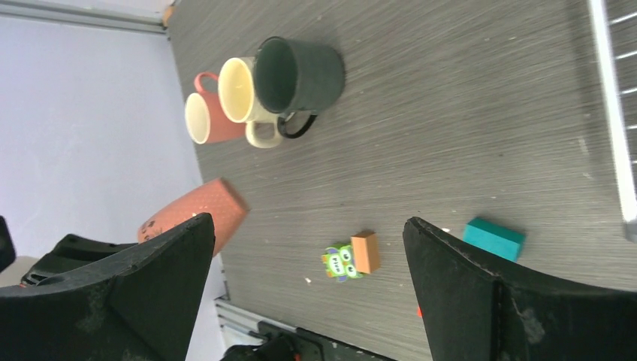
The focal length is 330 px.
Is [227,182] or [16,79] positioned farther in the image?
[16,79]

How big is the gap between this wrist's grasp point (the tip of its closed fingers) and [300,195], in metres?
0.39

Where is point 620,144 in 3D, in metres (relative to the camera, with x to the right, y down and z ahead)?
(0.194, -0.026, 0.203)

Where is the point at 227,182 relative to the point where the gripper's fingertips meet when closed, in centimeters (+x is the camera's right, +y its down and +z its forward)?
(-7.8, -2.0, 15.3)

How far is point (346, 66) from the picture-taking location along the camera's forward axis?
423 millimetres

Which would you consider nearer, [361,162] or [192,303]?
[192,303]

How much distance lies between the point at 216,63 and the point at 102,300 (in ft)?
2.12

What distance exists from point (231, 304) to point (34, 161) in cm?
52.1

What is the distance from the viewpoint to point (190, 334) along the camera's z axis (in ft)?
0.40

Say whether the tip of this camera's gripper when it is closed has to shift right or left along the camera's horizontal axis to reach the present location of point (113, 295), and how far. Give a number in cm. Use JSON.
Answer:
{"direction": "left", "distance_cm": 4.3}

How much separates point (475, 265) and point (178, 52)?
824mm

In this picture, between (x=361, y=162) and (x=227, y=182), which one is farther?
(x=361, y=162)

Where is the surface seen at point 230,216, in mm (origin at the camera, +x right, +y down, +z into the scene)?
(-75, 29, 291)

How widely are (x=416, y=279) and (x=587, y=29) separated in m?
0.27

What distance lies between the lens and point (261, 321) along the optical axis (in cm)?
70.4

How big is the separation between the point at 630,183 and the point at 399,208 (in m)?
0.23

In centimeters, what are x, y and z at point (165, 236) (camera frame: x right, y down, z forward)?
(-5.2, 1.8, 11.3)

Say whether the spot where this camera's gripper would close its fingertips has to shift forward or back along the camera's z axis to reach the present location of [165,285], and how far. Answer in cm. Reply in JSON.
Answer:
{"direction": "back", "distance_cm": 4.9}

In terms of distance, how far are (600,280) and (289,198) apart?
410mm

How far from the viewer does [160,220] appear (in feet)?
0.94

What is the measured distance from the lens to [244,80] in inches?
19.14

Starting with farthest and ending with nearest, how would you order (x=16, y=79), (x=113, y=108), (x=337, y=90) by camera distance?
(x=113, y=108) → (x=16, y=79) → (x=337, y=90)

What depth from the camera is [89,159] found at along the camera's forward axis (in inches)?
27.59

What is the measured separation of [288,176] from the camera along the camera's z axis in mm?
552

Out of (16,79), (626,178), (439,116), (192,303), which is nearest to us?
(192,303)

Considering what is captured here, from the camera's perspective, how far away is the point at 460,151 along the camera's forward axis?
1.121ft

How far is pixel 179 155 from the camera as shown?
2.747ft
